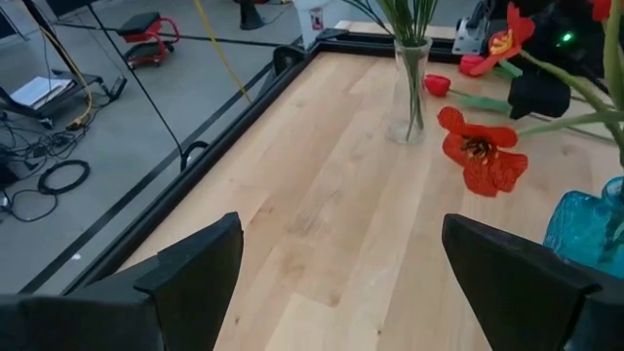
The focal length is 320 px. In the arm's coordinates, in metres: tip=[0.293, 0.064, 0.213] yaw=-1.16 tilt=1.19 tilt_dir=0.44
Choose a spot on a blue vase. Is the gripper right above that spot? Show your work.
Blue vase: pixel (586, 225)
Going straight down, the gripper lands: below the image
Offset right in the image ≈ 0.192 m
Offset up in the image ≈ 0.088 m
Image right, in the arm's axes = (cos(yaw), sin(yaw)) = (cos(-1.16), sin(-1.16)) = (0.399, -0.917)
Image up, in the arm's axes = (-sin(yaw), cos(yaw)) = (0.917, 0.399)
Move = offset right × image right + offset up × image up = 0.192 × (0.399, -0.917) + 0.088 × (0.917, 0.399) = (0.157, -0.141) m
New position = tip + move = (0.293, 0.064) + (0.157, -0.141) = (0.450, -0.077) m
Distance to move = √(0.157² + (-0.141)²) = 0.211 m
Lined up (within 0.02 m)? 0.211 ≥ 0.02, so no
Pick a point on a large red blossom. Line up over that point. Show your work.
Large red blossom: pixel (508, 40)
Going straight down, the gripper lands: below the image
Offset right in the image ≈ 0.229 m
Offset up in the image ≈ 0.338 m
Image right, in the arm's axes = (cos(yaw), sin(yaw)) = (cos(-1.16), sin(-1.16)) = (0.399, -0.917)
Image up, in the arm's axes = (-sin(yaw), cos(yaw)) = (0.917, 0.399)
Move = offset right × image right + offset up × image up = 0.229 × (0.399, -0.917) + 0.338 × (0.917, 0.399) = (0.401, -0.075) m
New position = tip + move = (0.293, 0.064) + (0.401, -0.075) = (0.694, -0.011) m
Distance to move = √(0.401² + (-0.075)²) = 0.408 m
Lined up already (within 0.02 m)? 0.408 ≥ 0.02, so no
